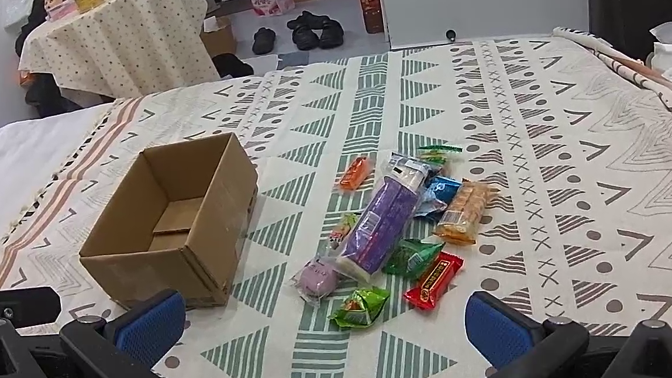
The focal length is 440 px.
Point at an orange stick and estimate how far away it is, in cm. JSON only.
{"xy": [354, 172], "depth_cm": 55.8}
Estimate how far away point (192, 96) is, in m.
0.938
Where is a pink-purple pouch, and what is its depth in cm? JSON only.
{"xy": [319, 278], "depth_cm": 43.4}
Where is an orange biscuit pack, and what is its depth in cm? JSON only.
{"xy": [465, 210], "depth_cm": 44.4}
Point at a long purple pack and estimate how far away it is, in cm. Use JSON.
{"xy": [379, 224], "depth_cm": 43.3}
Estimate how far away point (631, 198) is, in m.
0.415
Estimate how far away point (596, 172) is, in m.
0.465
